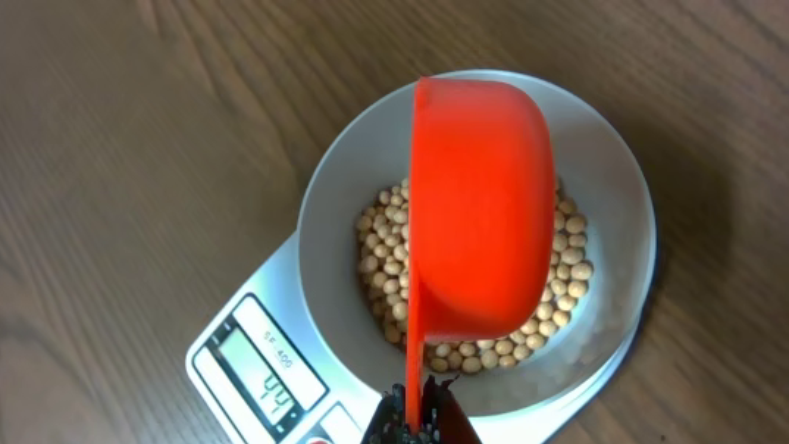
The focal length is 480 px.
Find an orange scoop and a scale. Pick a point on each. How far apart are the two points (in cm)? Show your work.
Orange scoop: pixel (482, 212), depth ≈ 7.7 cm
Scale: pixel (293, 406), depth ≈ 23.3 cm
Offset in the image plane ≈ 10.3 cm
Depth offset = 23.3 - 7.7 = 15.6 cm
Distance = √(offset in the image plane² + depth offset²) = √(10.3² + 15.6²) = 18.7 cm
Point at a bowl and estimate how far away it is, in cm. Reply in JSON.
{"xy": [365, 163], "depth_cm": 19.0}
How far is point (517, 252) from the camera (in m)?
0.078
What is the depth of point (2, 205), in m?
0.334
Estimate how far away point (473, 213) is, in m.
0.077
